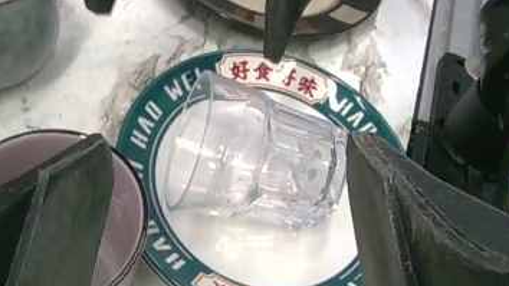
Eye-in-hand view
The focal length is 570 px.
For a narrow frame that holds only half the photo, right or left, which half should go in so the mauve mug near 15,154 is included? Left.
Say the mauve mug near 15,154 is blown leftward. Does it drift toward the edge or the middle of the image? The edge.
